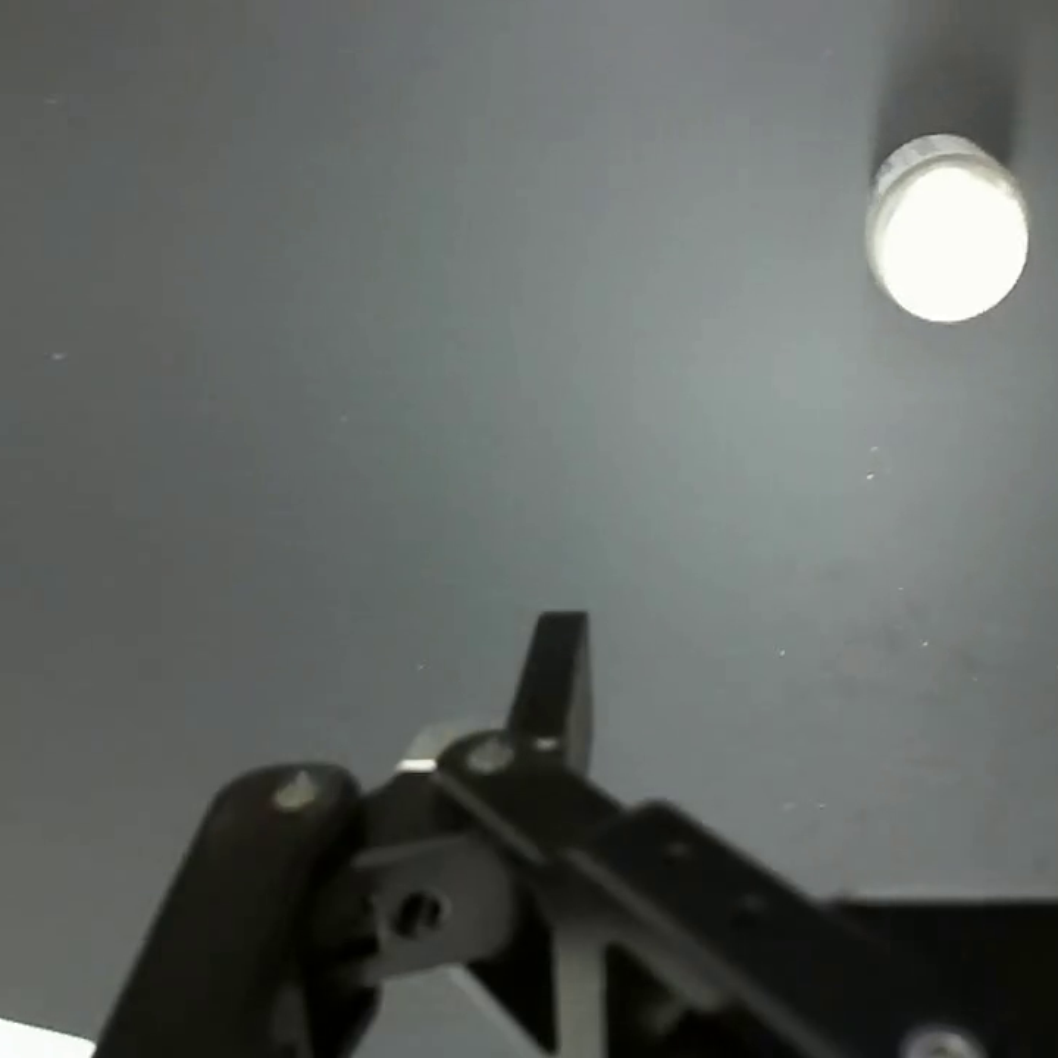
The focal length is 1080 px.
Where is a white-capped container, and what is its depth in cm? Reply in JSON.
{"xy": [949, 237], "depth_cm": 31.9}
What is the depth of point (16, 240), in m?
0.476
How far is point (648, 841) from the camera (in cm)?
9.4
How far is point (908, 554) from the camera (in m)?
0.477
